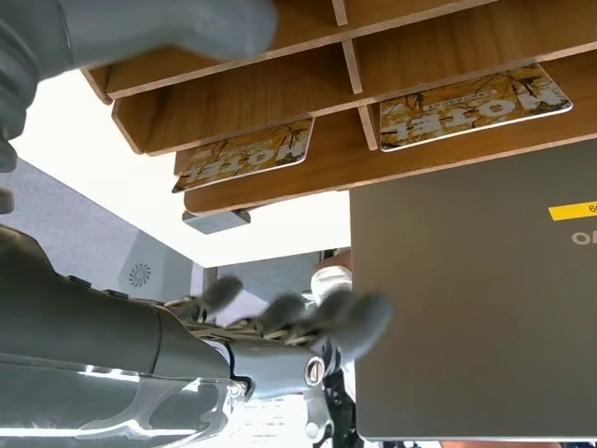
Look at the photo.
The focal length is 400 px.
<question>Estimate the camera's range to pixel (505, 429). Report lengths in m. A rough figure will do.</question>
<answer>Around 0.22 meters.</answer>
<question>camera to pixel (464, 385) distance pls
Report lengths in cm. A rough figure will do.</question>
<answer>Around 24 centimeters.</answer>
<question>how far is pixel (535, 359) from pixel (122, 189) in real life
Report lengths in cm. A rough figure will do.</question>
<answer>Around 42 centimeters.</answer>
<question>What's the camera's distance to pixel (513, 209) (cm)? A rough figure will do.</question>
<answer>Around 30 centimeters.</answer>
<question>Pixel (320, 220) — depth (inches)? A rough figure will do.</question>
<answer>Around 21 inches.</answer>
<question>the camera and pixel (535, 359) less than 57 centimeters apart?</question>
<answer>Yes.</answer>
